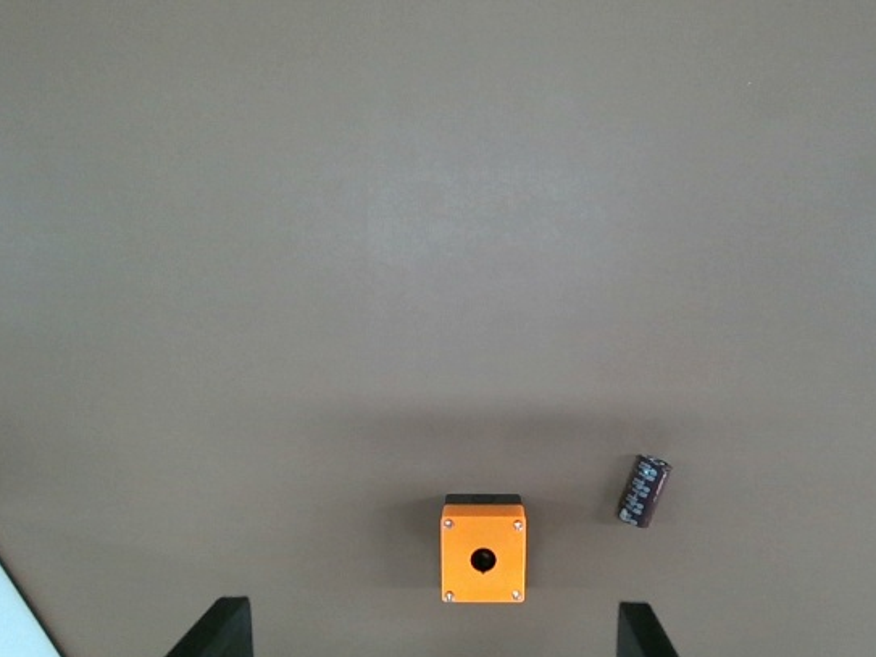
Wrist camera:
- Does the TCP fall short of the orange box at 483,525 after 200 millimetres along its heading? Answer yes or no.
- yes
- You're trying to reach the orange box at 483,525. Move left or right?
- Going by the photo, right.
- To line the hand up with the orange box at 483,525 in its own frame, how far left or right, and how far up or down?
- You'd move 16 millimetres to the right and 98 millimetres down.
